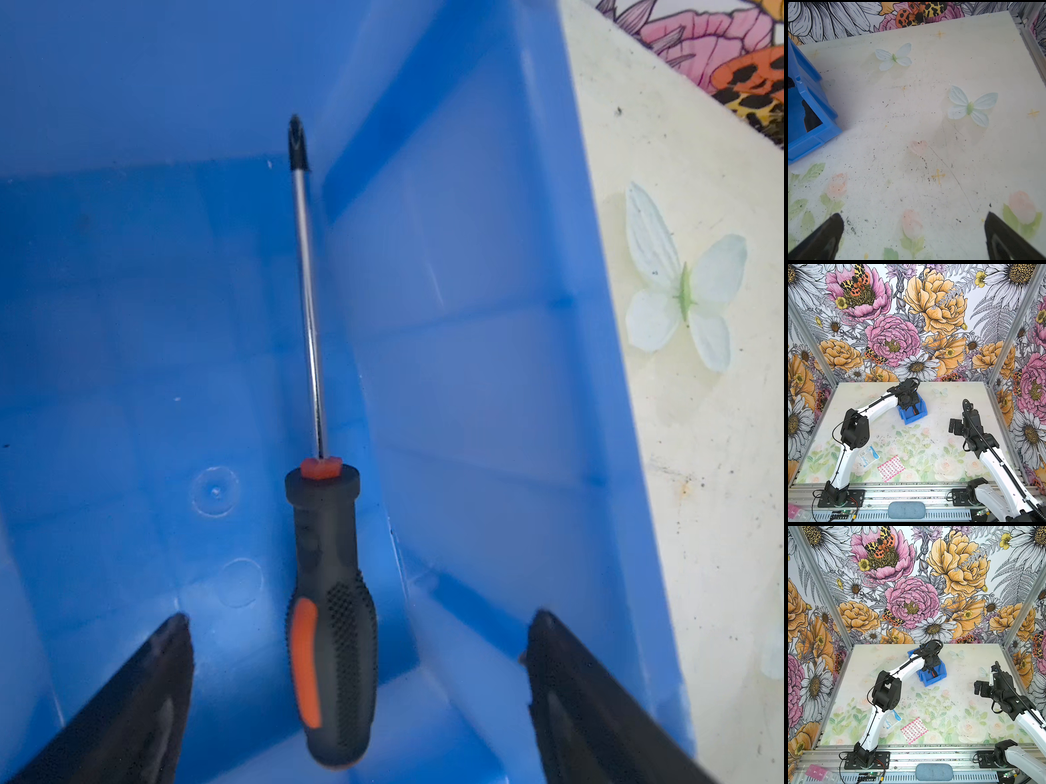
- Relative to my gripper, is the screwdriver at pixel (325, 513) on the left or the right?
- left
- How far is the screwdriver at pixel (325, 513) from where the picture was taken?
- 5.2 inches
